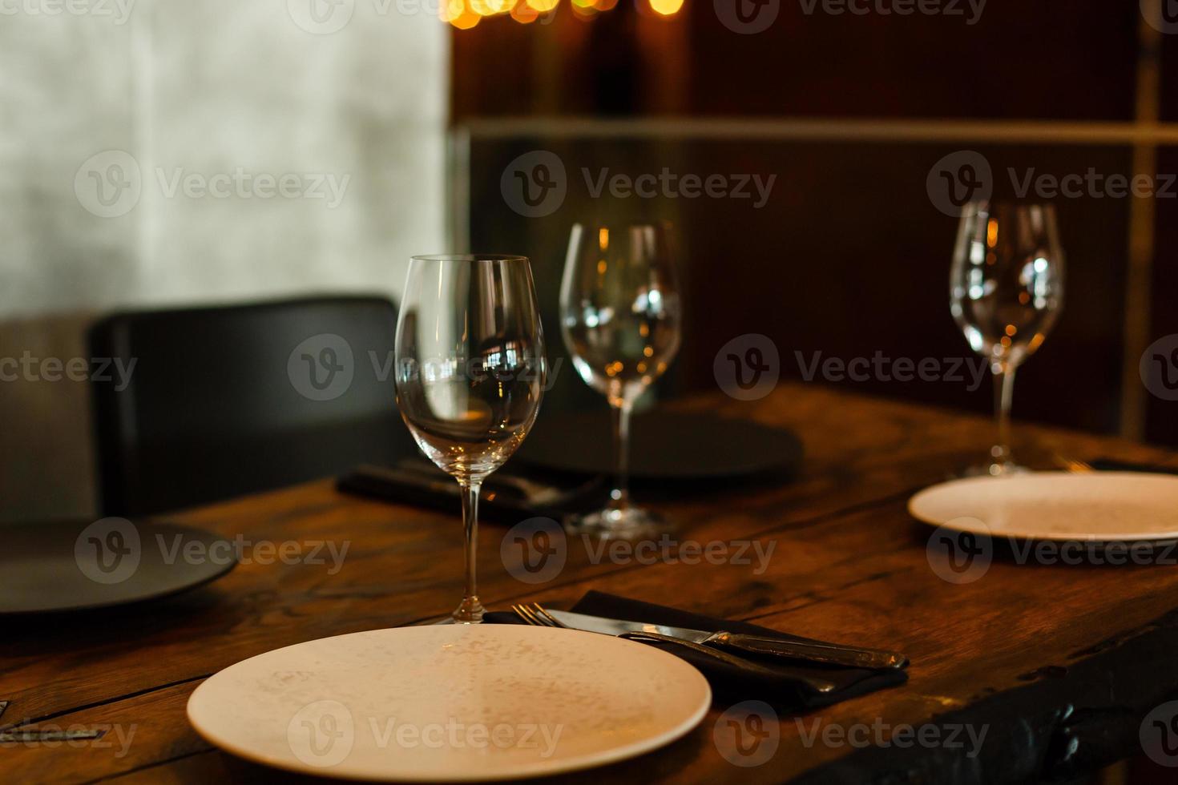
(1) Let me know the depth of the dark plate at 662,446. (Unit: centimeters) Digits only.
Solution: 172.5
(2) What is the length of the wine glass at 469,374 at its widest or tallest, whichever is longer? (Unit: centimeters) Digits only.
Solution: 20.9
(3) How long is the black napkin at 732,676 in reality? (Unit: centimeters) Digits only.
Solution: 23.0
